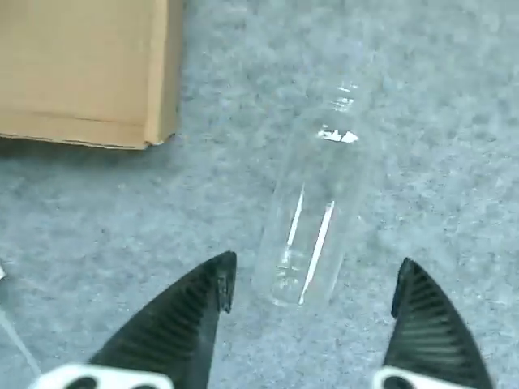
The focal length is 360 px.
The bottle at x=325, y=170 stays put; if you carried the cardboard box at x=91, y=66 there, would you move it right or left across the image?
right

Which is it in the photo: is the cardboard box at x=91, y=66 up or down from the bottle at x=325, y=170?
up

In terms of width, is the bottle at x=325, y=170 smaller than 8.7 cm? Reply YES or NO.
YES.

